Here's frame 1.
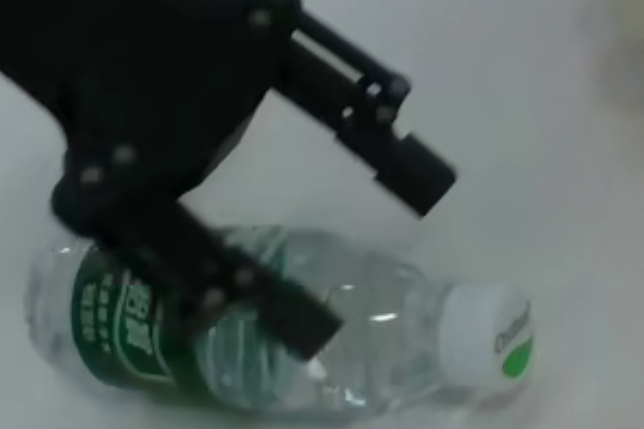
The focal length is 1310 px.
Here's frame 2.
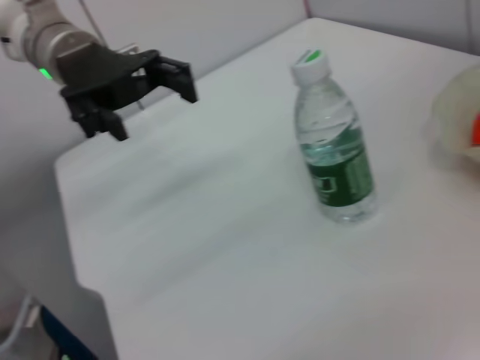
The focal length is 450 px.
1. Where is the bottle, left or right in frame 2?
Right.
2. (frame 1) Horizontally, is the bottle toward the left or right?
Right.
